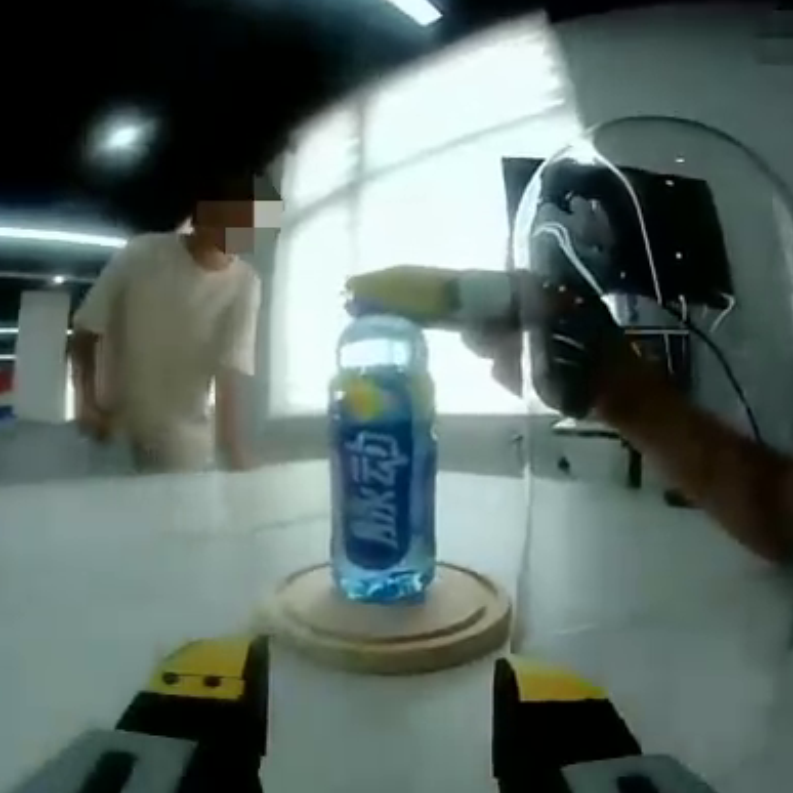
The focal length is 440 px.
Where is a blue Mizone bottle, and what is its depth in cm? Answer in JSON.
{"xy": [382, 392], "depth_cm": 25.7}
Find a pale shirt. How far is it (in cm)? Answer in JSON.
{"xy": [171, 320], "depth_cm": 101.6}
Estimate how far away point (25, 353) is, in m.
3.543
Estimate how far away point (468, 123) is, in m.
1.491
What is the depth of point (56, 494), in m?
0.708
